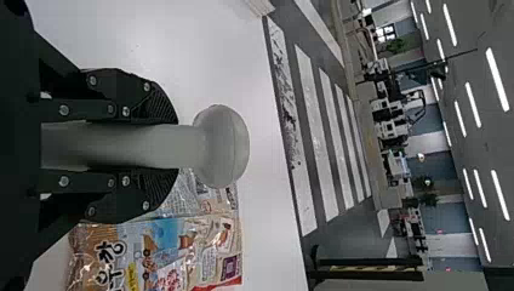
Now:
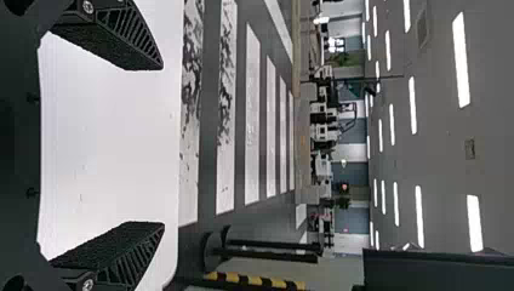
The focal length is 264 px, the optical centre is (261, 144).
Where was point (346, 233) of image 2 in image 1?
[440, 234]
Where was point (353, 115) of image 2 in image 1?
[421, 103]
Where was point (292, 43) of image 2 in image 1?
[340, 46]
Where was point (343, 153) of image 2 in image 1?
[418, 146]
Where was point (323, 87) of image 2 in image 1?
[380, 82]
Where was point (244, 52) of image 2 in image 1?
[297, 72]
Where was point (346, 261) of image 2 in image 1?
[456, 275]
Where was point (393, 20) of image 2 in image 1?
out of view
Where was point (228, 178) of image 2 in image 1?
[307, 199]
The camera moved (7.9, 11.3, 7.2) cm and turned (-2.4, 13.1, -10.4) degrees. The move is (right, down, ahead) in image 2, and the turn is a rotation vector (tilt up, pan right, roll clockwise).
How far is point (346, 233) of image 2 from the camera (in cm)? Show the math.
Match in image 1: (440, 234)
Lens distortion: small
Without the rotation = (440, 234) rotated by (2.4, -13.1, 10.4) degrees = (346, 235)
Disparity in y = 235 - 233 = 2 px, too small to triangulate
Depth ≈ 1234.7 cm
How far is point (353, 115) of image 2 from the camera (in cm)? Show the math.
Match in image 1: (421, 103)
Lens distortion: small
Without the rotation = (421, 103) rotated by (2.4, -13.1, 10.4) degrees = (353, 118)
Disparity in y = 118 - 115 = 3 px, too small to triangulate
Depth ≈ 1207.9 cm
